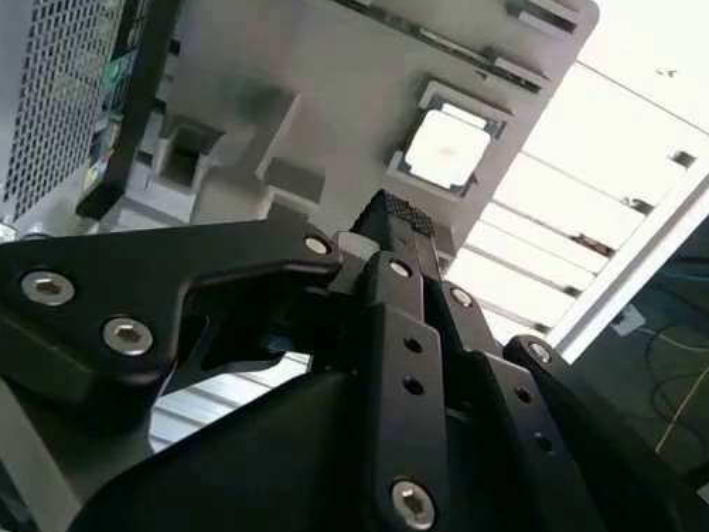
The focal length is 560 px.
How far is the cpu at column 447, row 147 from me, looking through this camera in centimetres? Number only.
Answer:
34.1
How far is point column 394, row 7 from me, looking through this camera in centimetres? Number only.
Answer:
31.2
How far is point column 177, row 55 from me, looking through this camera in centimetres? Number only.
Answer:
33.5
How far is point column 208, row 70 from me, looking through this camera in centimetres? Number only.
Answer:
33.8
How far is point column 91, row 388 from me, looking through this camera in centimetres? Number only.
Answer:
6.7
